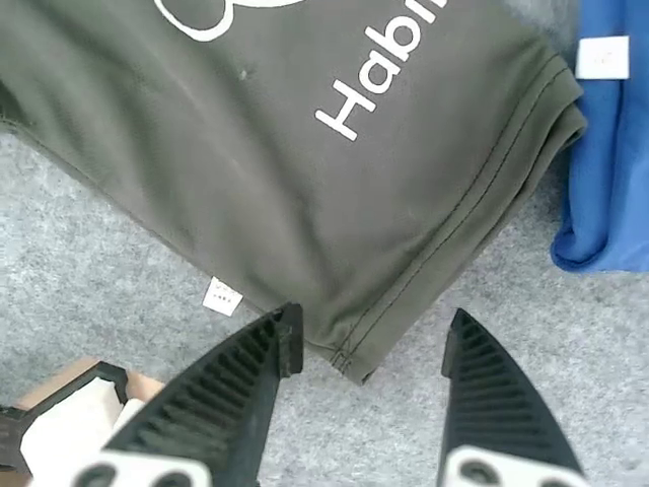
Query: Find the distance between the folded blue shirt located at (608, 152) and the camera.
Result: The depth is 6.7 inches.
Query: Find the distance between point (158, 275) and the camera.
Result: The depth is 8.6 inches.
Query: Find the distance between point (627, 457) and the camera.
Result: The depth is 10.6 inches.
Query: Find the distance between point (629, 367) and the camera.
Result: The depth is 9.6 inches.
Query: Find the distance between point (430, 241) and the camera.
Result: The depth is 8.4 inches.
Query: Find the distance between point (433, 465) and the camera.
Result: The depth is 10.6 inches.
